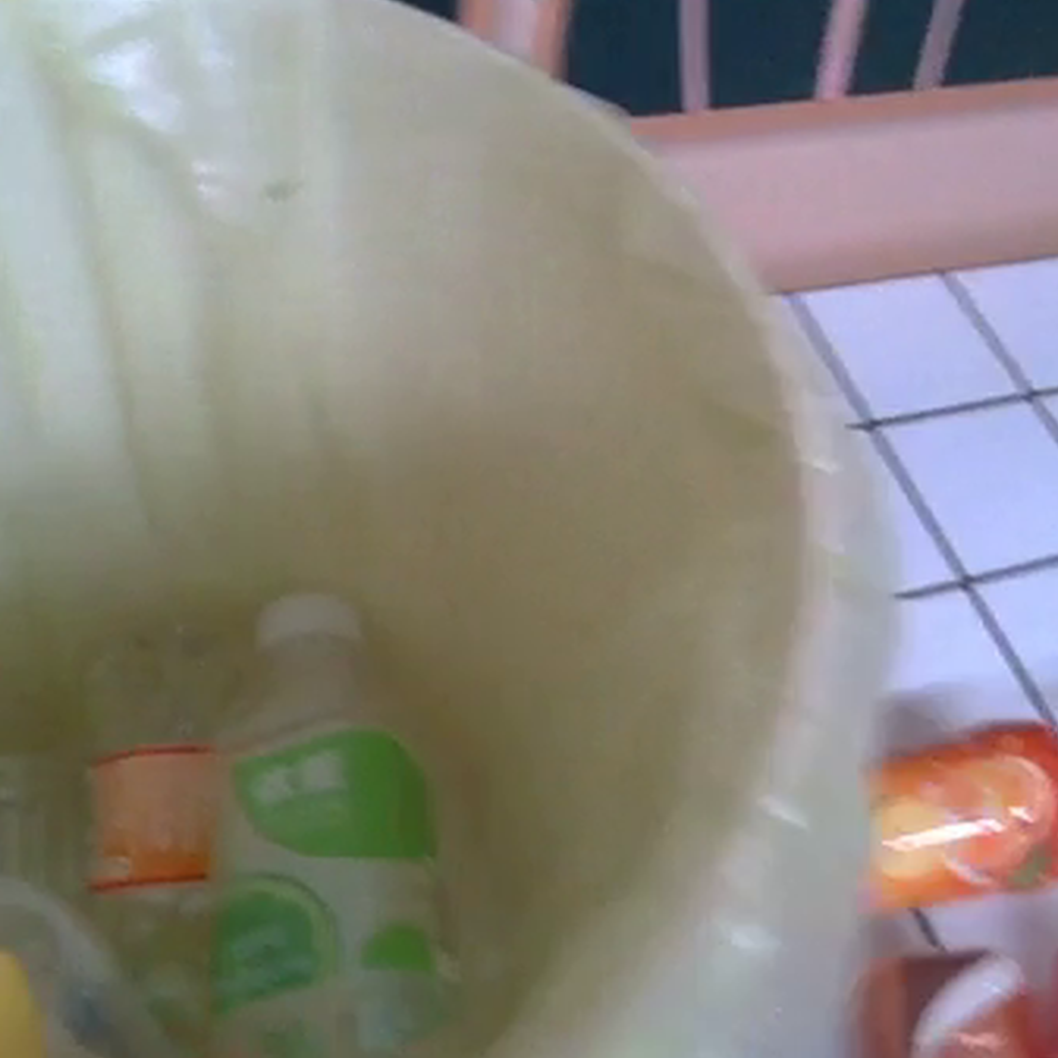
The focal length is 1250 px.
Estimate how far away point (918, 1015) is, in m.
0.397
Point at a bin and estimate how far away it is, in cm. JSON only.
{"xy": [89, 290], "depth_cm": 31.4}
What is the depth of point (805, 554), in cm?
19.1
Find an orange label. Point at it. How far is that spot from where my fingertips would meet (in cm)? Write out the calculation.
Where the fingertips would meet: pixel (643, 1015), depth ≈ 9.4 cm
Orange label: pixel (152, 792), depth ≈ 36.7 cm
Ahead = object depth - fingertip depth = 36.7 - 9.4 = 27.3 cm
Right of the fingertips ≈ -14.2 cm
Down from the fingertips ≈ 3.4 cm
Distance = √(ahead² + right² + down²) = √(27.3² + (-14.2)² + 3.4²) = 31.0 cm
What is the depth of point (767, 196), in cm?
63.6
